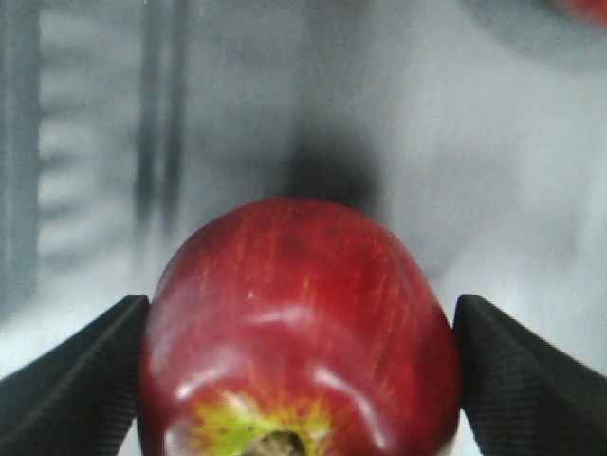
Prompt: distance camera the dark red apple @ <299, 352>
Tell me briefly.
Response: The z-distance from the camera to the dark red apple @ <299, 352> is 83mm.

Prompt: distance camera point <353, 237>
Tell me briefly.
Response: The z-distance from the camera to point <353, 237> is 104mm.

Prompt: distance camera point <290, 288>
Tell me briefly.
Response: The z-distance from the camera to point <290, 288> is 91mm.

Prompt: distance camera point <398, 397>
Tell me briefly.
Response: The z-distance from the camera to point <398, 397> is 86mm.

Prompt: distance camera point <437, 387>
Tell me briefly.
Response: The z-distance from the camera to point <437, 387> is 92mm.

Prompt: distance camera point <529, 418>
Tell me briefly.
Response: The z-distance from the camera to point <529, 418> is 86mm.

